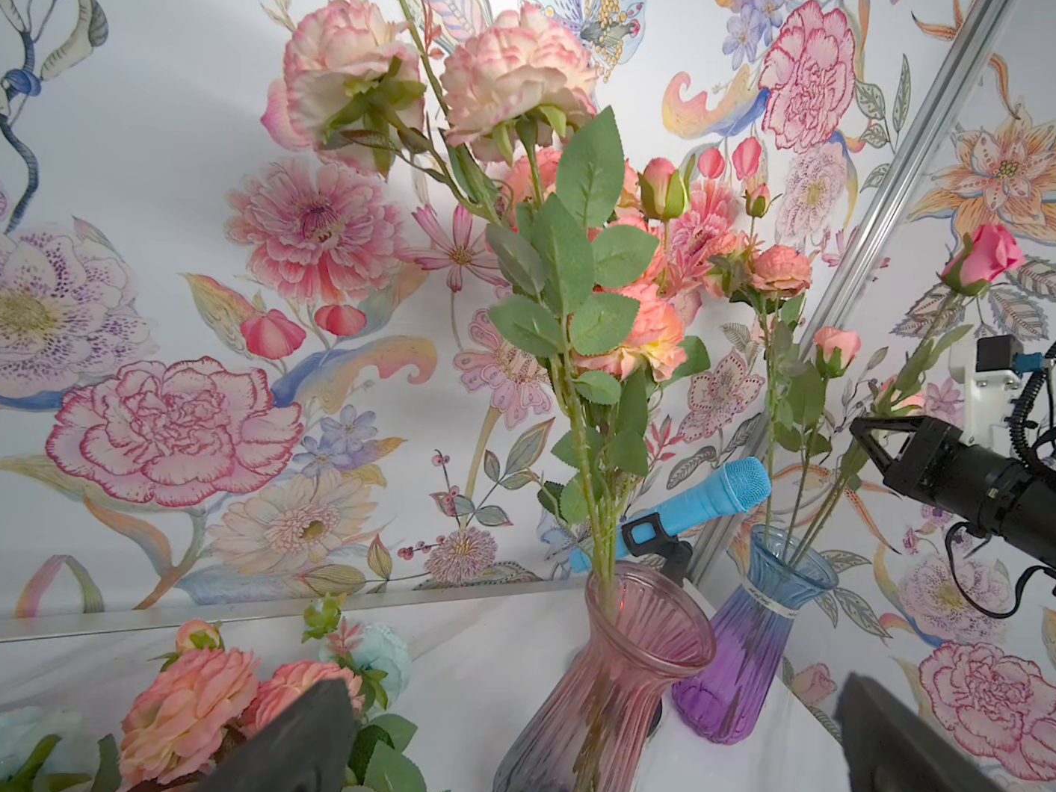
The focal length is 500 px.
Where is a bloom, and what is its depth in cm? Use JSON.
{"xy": [18, 318], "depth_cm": 33.0}
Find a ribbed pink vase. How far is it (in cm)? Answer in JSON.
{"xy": [571, 760], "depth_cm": 35.1}
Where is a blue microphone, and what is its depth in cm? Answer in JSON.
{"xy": [735, 489], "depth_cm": 47.5}
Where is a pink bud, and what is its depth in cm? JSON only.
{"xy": [272, 334], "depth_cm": 41.3}
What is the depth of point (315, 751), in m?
0.083
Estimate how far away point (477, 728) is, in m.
0.462
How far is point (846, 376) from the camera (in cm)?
79.0
